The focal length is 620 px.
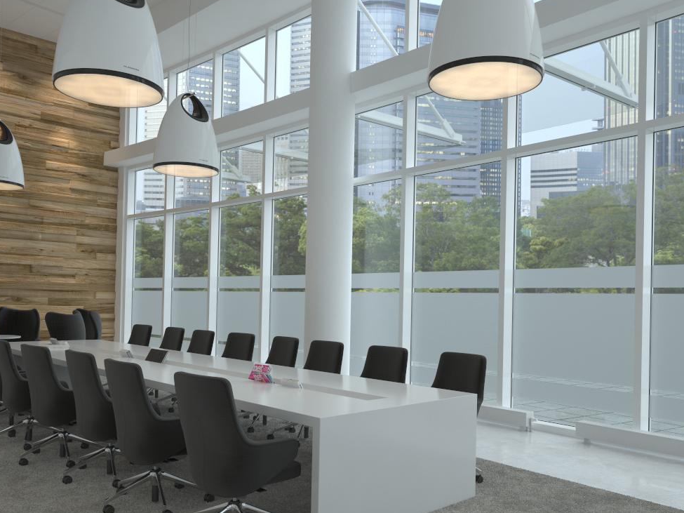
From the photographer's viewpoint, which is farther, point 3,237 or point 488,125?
point 3,237

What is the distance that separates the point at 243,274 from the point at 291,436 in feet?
18.4

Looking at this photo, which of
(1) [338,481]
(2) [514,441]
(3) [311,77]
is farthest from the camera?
(3) [311,77]

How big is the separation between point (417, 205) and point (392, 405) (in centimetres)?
506

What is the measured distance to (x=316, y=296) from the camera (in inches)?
338

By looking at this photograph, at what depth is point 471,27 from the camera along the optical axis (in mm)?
4529

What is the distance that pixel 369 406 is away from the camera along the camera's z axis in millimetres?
3741

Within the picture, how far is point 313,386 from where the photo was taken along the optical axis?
465 centimetres

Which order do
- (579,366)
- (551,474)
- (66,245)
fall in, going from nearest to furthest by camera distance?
(551,474) < (579,366) < (66,245)

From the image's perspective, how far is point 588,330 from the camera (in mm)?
6583

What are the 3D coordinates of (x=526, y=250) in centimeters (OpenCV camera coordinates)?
(214, -6, 724)

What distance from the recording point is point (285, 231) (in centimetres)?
1060

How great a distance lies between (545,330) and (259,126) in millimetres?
6016

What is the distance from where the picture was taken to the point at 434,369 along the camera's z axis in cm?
812

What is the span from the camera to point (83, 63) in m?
4.88

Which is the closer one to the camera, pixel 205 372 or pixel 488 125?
pixel 205 372

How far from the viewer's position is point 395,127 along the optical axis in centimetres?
896

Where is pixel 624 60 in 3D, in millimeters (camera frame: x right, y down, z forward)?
(2904, -2017, 6539)

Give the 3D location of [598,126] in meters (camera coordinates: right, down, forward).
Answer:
(2.72, -1.37, 6.70)

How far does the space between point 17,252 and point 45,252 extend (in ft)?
1.77

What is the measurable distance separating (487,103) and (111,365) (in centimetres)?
569

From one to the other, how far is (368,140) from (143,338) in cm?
439

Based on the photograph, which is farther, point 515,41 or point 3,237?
point 3,237
